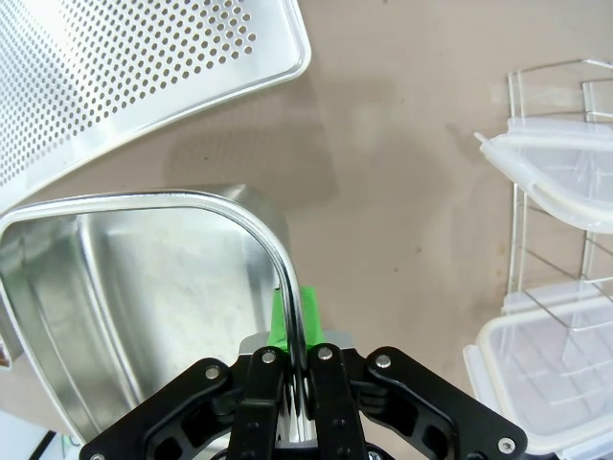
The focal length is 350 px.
what depth is pixel [361, 252] at
Give it in inches. A rough figure will do.
Answer: roughly 12 inches
Compare the depth of pixel [605, 216] and pixel [482, 194]. Which is farther?
Answer: pixel [482, 194]
Distance of pixel [432, 89] from the lens, in inches? A rough figure will do.
Answer: roughly 10 inches
Along the viewing direction, how far away is pixel [238, 21], in inches? A rough figure will do.
Answer: roughly 10 inches
